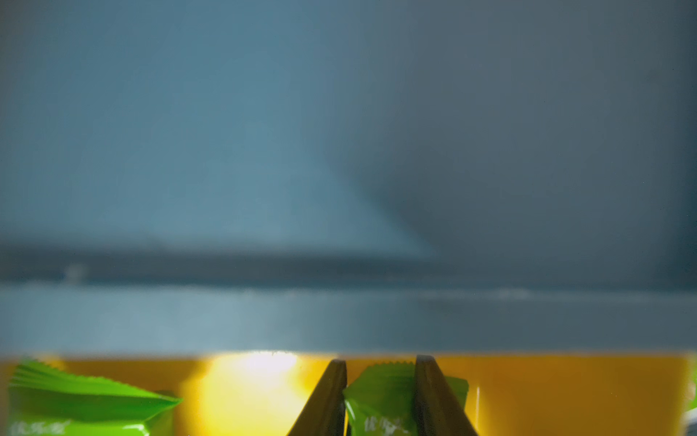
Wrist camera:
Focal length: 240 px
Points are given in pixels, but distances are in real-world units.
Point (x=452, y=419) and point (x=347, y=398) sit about 1.2 in from each other.
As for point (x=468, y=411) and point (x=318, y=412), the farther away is point (x=468, y=411).
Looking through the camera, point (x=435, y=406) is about 2.6 in away.
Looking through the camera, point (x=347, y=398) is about 2.9 in away.
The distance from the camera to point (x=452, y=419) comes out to 2.5 in.
